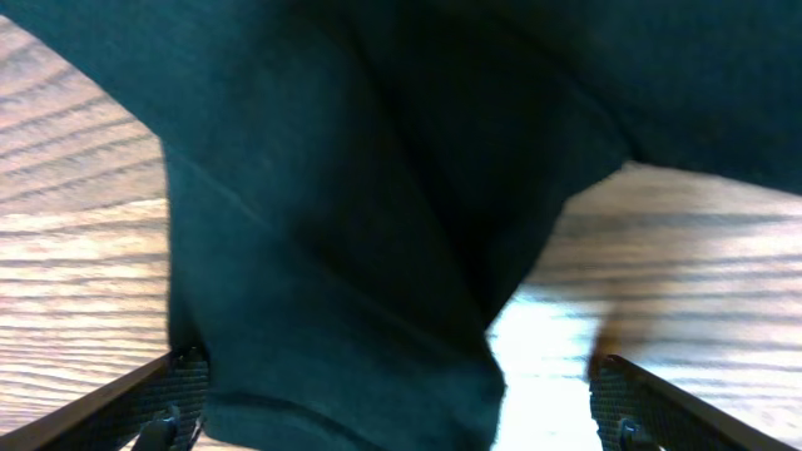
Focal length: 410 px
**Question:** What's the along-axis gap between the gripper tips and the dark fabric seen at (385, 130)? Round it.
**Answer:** Roughly 1 centimetre.

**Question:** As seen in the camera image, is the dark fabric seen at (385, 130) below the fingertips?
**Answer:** No.

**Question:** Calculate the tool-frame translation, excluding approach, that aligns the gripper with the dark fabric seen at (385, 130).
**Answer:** The gripper should go 0.003 m to the left and 0.053 m up.

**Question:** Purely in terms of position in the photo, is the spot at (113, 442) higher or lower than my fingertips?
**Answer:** In the photo, the spot at (113, 442) appears lower than the fingertips.

